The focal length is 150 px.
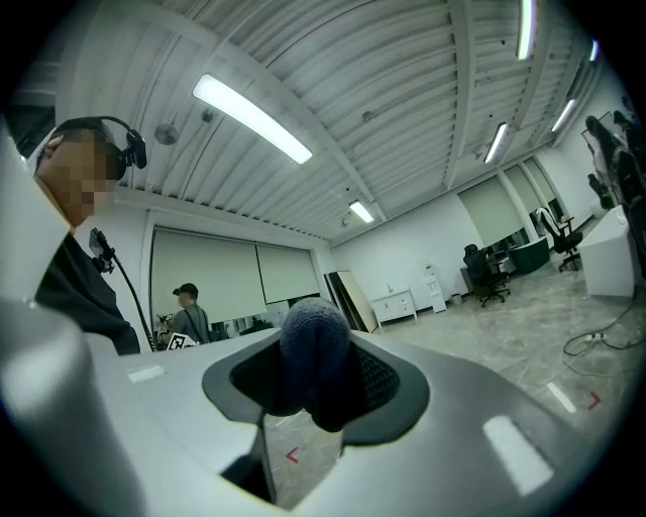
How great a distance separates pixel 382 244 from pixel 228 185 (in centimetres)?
417.4

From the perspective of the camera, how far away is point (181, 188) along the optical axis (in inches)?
62.35

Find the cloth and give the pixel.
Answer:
(314,369)

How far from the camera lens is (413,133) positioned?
172.1cm

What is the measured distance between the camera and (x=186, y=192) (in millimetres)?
1690

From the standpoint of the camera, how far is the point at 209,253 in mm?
2236

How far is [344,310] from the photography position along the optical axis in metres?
3.933

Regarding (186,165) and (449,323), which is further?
(449,323)

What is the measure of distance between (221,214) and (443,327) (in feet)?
14.584

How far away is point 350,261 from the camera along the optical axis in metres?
4.969

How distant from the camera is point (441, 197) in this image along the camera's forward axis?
3.501m

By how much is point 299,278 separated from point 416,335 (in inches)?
112.93

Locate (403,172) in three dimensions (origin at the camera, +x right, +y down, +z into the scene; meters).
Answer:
(1.719, -1.656, 2.602)

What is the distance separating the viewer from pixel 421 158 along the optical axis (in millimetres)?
2266

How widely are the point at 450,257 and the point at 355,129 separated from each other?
12.732ft

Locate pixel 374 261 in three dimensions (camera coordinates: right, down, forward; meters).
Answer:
(1.766, 0.195, 4.509)

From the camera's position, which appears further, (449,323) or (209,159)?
(449,323)

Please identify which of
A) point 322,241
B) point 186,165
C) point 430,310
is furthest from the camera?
point 322,241
